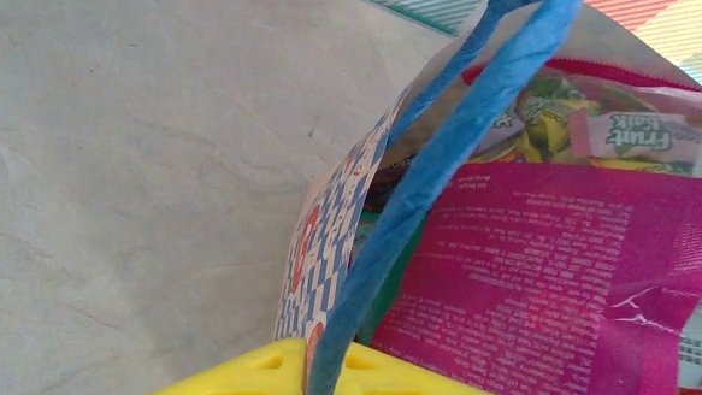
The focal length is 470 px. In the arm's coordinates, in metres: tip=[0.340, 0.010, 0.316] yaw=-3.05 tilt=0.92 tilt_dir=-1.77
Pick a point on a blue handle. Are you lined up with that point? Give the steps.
Blue handle: pixel (537, 41)
Where the gripper would land, going straight down: (173, 383)
Error right in the picture ≈ -0.001 m
Error up in the picture ≈ 0.027 m
Picture right, in the arm's axes = (cos(yaw), sin(yaw)) = (cos(-3.05), sin(-3.05)) = (-0.996, -0.091)
Picture up, in the arm's axes = (-sin(yaw), cos(yaw)) = (0.091, -0.996)
Move = error right * picture right + error up * picture up = -0.001 * (-0.996, -0.091) + 0.027 * (0.091, -0.996) = (0.003, -0.027) m
New position = tip + move = (0.340, 0.010) + (0.003, -0.027) = (0.343, -0.017) m
Distance to move = sqrt(0.003^2 + (-0.027)^2) = 0.027 m
Lined up (within 0.02 m)? 0.027 >= 0.02, so no
